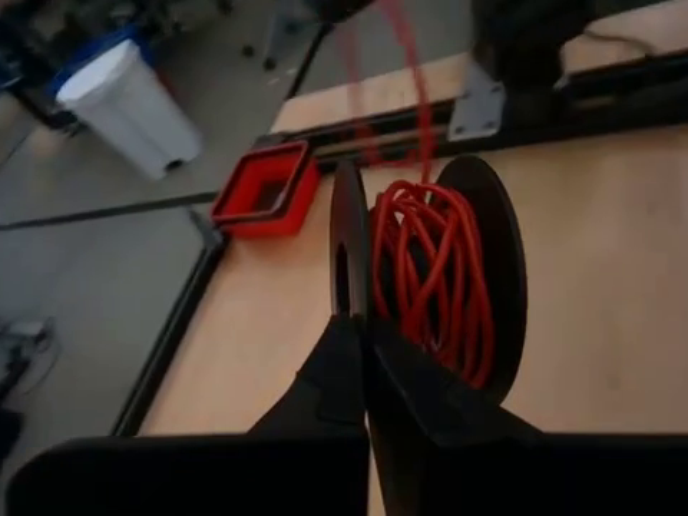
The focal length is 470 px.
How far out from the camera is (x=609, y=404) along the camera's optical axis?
1.013 feet

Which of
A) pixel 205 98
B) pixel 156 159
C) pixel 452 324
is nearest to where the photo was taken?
pixel 452 324

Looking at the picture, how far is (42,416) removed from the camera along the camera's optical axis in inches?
74.38

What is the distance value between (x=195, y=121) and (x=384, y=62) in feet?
4.227

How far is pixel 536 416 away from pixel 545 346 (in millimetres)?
53

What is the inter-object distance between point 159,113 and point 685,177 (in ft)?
8.015

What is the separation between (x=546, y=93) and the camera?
424 mm

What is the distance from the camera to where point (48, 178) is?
137.96 inches

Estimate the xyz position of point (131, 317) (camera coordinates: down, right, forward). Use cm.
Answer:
(26.3, -94.3, 201.2)

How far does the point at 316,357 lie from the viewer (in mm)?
83

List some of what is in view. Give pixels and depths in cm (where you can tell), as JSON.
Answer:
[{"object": "bright red wire", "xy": [439, 273]}, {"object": "black spool", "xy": [496, 273], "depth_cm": 11.9}]

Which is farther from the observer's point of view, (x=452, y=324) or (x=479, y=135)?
(x=479, y=135)

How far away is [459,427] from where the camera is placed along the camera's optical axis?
2.39 inches

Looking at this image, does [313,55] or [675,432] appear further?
[313,55]

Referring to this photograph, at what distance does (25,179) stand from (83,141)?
65.9cm

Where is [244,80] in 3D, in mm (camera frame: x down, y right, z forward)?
(-1105, -623, 2875)

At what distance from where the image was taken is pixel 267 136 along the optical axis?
675 mm

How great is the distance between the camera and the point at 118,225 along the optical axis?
8.355ft
